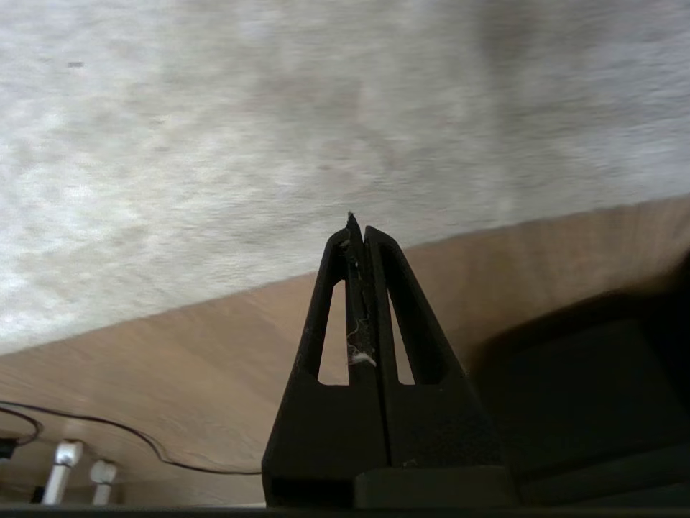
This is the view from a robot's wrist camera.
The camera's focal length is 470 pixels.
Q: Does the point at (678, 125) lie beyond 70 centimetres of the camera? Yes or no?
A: No.
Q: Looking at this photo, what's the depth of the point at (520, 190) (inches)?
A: 13.7 inches.
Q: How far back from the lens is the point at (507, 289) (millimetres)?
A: 481 millimetres.
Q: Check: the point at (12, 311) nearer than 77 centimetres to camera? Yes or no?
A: Yes.
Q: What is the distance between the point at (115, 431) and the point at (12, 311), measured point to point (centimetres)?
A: 45.5 centimetres.
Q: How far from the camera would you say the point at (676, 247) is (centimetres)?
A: 43.8 centimetres.
